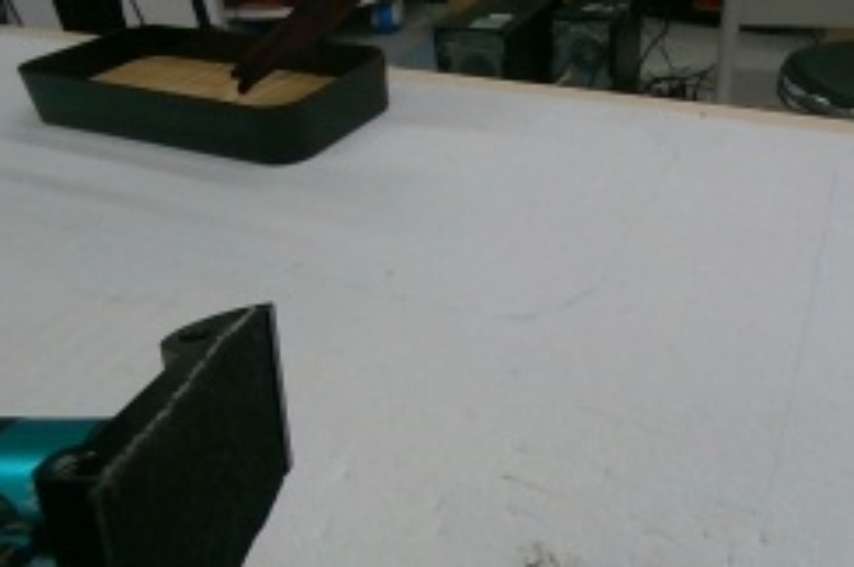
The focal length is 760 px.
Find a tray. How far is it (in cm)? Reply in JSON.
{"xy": [201, 117], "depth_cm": 37.5}
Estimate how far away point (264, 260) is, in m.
0.300
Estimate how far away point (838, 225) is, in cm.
30.4
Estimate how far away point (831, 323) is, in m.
0.253
